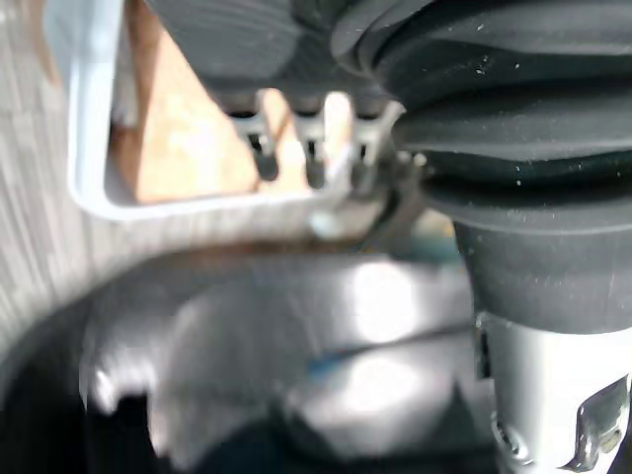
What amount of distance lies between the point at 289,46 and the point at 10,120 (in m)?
0.91

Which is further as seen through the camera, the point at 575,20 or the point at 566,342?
the point at 566,342

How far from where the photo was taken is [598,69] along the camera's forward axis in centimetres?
4.2

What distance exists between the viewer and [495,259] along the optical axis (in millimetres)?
63

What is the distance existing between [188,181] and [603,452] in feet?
1.49

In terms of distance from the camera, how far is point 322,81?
9.5 centimetres

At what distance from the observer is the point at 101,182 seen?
352 millimetres

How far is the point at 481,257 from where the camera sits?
6.6 cm

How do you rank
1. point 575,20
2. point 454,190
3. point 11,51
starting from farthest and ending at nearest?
point 11,51, point 454,190, point 575,20

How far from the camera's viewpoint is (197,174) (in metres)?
0.42

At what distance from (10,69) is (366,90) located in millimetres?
856

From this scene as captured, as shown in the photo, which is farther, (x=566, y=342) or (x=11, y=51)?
(x=11, y=51)

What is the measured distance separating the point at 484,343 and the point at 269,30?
3.87 inches

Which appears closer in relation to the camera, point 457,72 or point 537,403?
point 457,72

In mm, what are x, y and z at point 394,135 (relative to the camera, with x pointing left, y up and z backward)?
(-17, 27, -73)

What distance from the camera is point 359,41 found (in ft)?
0.21

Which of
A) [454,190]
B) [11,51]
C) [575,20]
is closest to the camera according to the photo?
[575,20]

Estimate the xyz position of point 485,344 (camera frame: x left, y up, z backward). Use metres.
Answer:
(-0.045, -0.027, -0.083)

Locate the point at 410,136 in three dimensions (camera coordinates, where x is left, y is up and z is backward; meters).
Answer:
(-0.018, 0.023, -0.063)

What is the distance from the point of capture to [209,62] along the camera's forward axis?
8.6 centimetres

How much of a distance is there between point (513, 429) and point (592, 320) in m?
0.05

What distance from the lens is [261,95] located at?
112 mm

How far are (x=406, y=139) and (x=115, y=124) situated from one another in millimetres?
357
